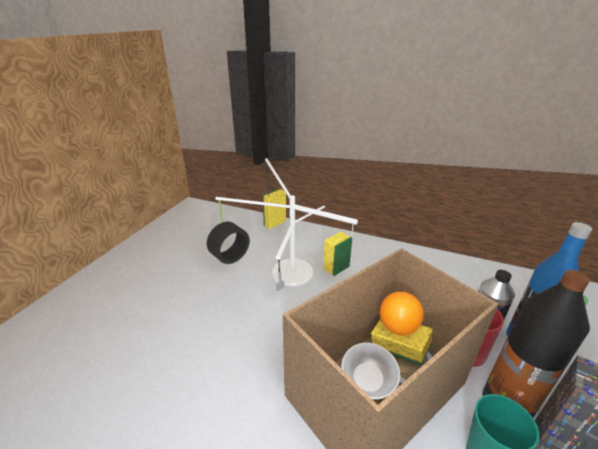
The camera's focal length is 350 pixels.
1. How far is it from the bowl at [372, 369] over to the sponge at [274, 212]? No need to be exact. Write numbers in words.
five hundred seventy-one millimetres
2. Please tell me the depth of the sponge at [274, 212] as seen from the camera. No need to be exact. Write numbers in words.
one thousand sixty-eight millimetres
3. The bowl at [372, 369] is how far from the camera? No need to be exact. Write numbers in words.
six hundred twenty-nine millimetres
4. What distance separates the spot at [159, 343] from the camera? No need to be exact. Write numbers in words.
seven hundred seventy-four millimetres
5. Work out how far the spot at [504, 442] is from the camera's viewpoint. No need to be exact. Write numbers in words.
five hundred seventy-four millimetres
